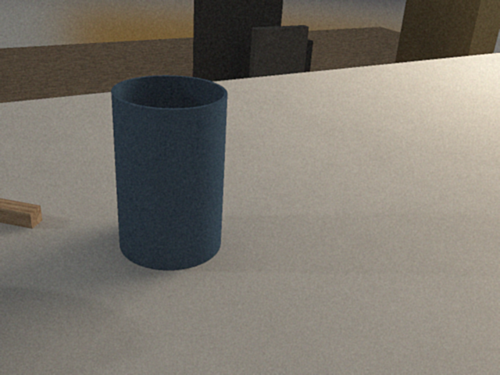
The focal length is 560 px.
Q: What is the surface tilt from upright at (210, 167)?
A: 0°.
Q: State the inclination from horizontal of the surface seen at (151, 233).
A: 90°.
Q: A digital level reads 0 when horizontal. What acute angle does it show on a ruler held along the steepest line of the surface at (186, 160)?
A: 90°.
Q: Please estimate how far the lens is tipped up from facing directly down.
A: 63°.
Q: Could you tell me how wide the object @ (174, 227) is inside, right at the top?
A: 6.3 cm.
